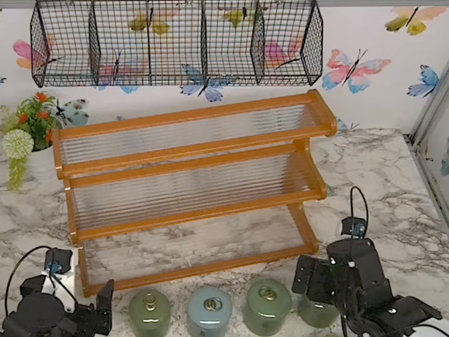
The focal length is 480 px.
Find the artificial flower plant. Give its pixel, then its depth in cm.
(38, 114), 105.8 cm
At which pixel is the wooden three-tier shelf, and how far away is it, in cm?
(221, 188), 94.4 cm
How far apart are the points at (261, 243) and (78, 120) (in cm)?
55.6
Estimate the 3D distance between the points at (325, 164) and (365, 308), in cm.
59.7
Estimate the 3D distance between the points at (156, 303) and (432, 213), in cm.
68.0
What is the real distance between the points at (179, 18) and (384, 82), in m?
0.528
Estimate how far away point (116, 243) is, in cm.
103.8
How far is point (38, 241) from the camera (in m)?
1.053
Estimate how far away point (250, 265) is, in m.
0.991
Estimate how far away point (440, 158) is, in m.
1.187
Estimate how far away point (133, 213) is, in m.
0.912
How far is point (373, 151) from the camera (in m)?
1.216
